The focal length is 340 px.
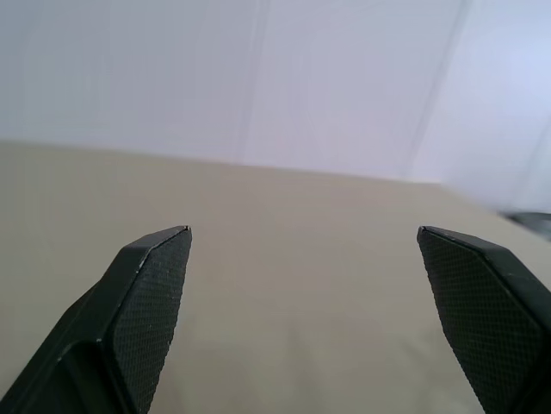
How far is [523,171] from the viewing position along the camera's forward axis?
87.3 cm

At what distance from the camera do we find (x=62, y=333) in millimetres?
59

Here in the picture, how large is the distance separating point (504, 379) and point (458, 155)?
0.853 m

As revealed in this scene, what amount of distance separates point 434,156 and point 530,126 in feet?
0.904

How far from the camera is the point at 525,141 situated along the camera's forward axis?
2.758 ft

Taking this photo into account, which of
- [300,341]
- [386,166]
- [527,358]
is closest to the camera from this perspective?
[527,358]

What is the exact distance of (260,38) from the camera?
1.861 ft

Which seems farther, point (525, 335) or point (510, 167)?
point (510, 167)

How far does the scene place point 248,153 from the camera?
641 millimetres

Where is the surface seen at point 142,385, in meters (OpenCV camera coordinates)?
(-0.027, 0.037, 0.069)

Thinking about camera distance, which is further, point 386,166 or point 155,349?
point 386,166

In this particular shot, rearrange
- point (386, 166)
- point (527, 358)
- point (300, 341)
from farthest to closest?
point (386, 166), point (300, 341), point (527, 358)

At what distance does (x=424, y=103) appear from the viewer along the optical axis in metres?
0.739

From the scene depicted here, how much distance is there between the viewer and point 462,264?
8.0 cm

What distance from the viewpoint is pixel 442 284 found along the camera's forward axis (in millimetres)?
90

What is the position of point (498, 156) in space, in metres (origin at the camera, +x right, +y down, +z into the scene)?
(0.555, -0.130, 0.836)

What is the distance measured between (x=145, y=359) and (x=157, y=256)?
0.022m

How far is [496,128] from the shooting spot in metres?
0.806

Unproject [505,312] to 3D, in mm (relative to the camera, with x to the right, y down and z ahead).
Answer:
(45, 21, 66)

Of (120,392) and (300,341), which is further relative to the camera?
(300,341)

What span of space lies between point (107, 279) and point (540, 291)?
85mm
